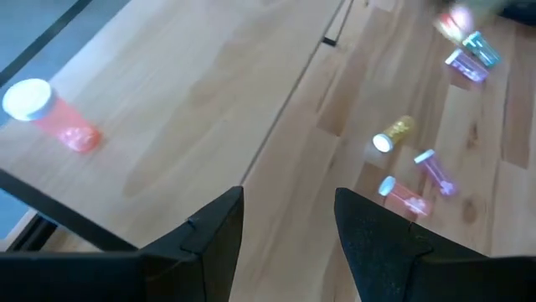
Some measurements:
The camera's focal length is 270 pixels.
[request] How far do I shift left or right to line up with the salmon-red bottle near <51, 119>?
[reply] I'd say 6.0 inches left.
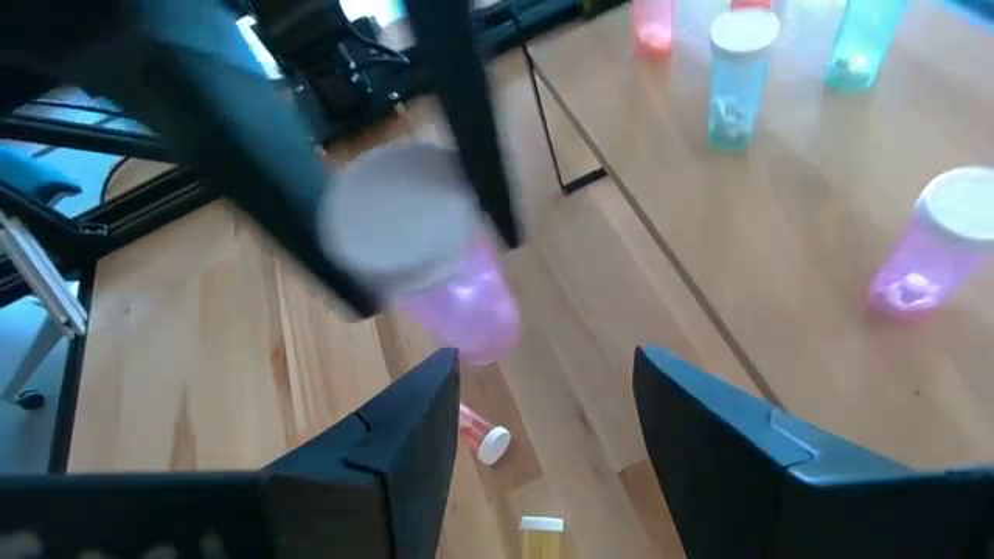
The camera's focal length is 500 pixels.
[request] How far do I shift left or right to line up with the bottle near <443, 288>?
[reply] I'd say 0.9 inches left.
